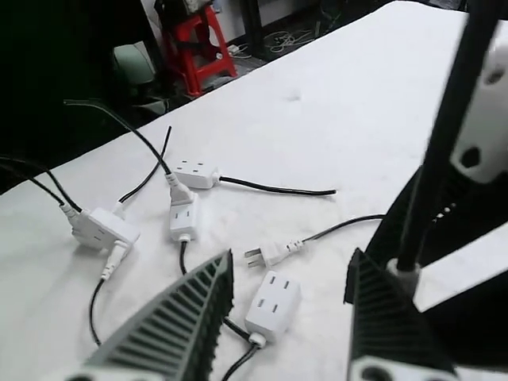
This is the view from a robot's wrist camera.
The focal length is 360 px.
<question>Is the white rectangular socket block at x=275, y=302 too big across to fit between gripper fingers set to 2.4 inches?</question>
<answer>no</answer>
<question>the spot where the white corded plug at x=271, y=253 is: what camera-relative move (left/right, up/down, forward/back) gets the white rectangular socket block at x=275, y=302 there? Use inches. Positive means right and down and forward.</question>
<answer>(-0.1, -1.2, 1.5)</answer>
